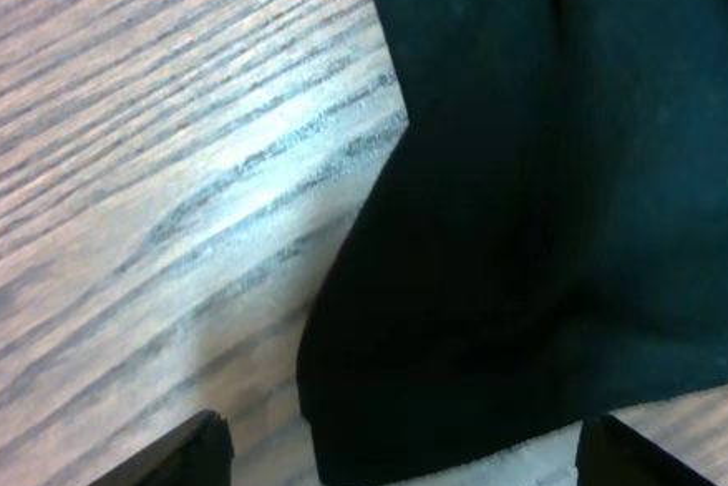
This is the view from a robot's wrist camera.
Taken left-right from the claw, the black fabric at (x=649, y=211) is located 5.0 cm to the right.
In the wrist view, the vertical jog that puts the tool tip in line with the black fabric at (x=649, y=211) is 3.2 cm up.
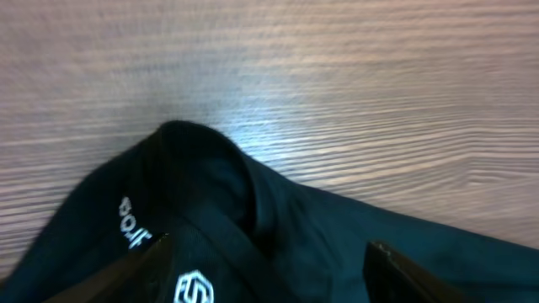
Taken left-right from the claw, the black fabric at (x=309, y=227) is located 2.6 cm to the right.
